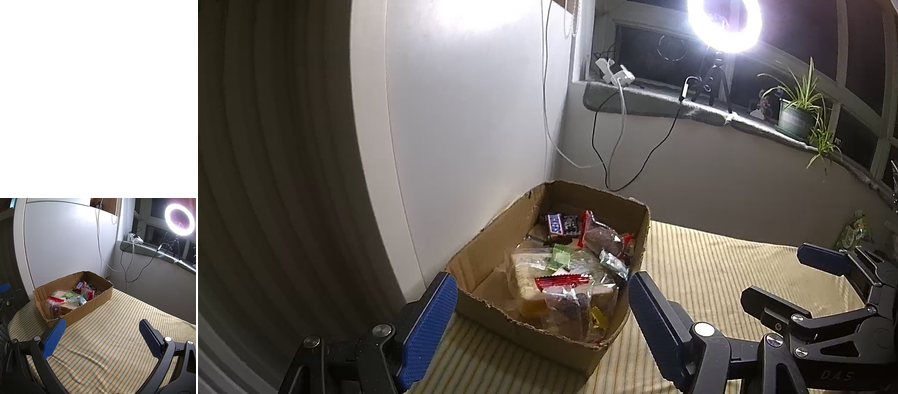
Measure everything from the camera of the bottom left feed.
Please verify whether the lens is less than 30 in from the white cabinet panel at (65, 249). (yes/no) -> yes
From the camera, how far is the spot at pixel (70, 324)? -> Roughly 10.1 in.
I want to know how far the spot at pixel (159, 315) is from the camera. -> Close to 11.9 in.
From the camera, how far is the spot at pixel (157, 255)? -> Somewhere near 18.8 in.
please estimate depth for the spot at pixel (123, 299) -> I'd say 14.3 in.
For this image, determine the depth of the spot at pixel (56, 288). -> That's 13.6 in.
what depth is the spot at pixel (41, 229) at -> Approximately 8.7 in.
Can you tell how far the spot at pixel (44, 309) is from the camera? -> 11.4 in from the camera.
